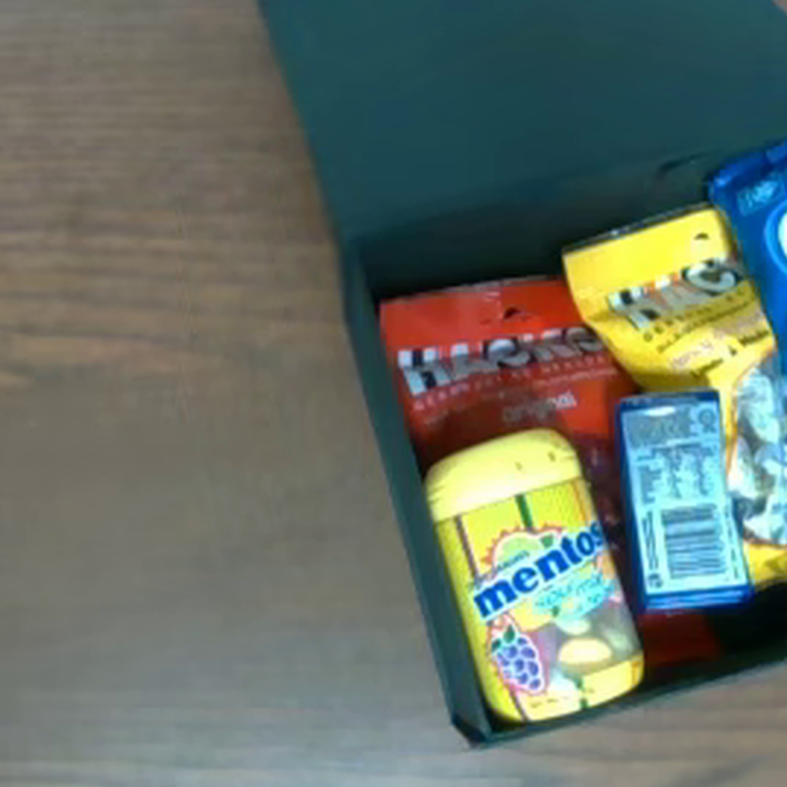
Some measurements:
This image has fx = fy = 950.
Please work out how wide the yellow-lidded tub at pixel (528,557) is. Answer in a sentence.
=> Width-wise, the yellow-lidded tub at pixel (528,557) comes in at 5.3 centimeters.
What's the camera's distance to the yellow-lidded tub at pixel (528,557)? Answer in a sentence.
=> The distance from the camera to the yellow-lidded tub at pixel (528,557) comes out to 30.8 centimeters.
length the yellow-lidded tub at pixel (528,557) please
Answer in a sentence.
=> The estimated length of the yellow-lidded tub at pixel (528,557) is 9.0 centimeters.
